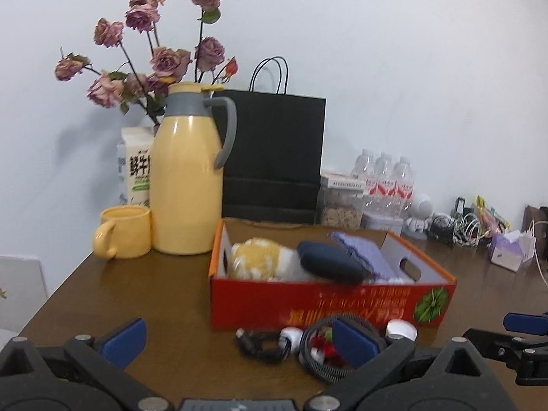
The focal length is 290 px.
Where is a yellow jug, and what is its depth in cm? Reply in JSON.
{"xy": [188, 154], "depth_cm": 47.5}
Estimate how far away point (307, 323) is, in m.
0.326
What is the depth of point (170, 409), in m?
0.058
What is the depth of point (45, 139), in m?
0.673
